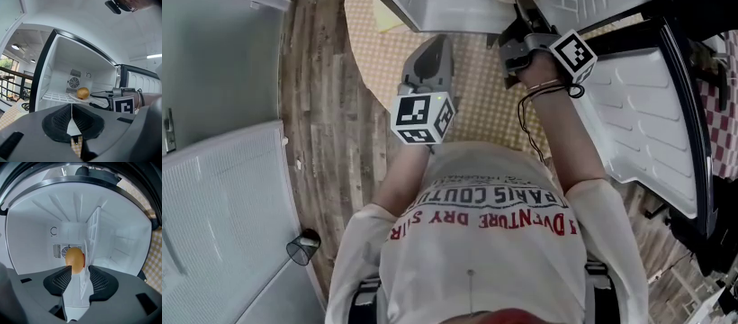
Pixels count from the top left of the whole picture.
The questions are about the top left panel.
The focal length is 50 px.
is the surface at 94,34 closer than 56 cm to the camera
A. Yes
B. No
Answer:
B
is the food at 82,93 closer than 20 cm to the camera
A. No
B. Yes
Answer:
A
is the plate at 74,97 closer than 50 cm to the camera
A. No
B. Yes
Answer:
B
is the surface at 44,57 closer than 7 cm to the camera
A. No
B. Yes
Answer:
A
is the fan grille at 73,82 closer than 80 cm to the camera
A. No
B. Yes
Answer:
B
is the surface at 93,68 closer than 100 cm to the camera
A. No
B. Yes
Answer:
B
